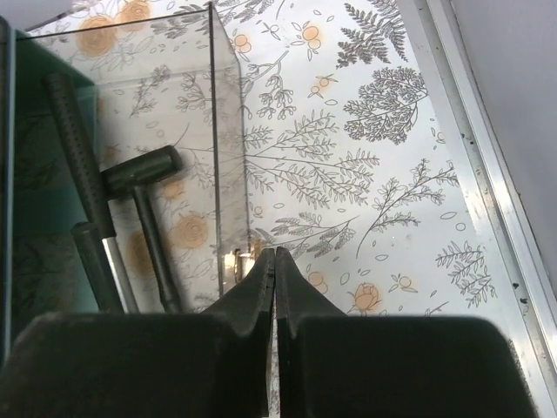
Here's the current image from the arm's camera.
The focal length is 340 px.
Estimate depth: point (371, 143). [inches] Tell me briefly.
It's about 10.1 inches away.
Where along the depth axis is point (358, 27), counting from the camera (inches)? Tell me briefly.
10.5 inches, roughly.
What depth does the camera see point (338, 27) at (inches)? Tell me briefly.
Maybe 10.6 inches.
What's the camera's distance to point (44, 239) (inches)? Tell me briefly.
About 11.5 inches.
Find the distance between point (466, 215) and the camera. [inches] Tell me briefly.
Looks like 9.5 inches.
what depth is point (278, 304) at
[inches] Tell me briefly.
It's roughly 3.5 inches from the lens.
camera to point (321, 102) distance pls
[inches] Tell me briefly.
10.4 inches.
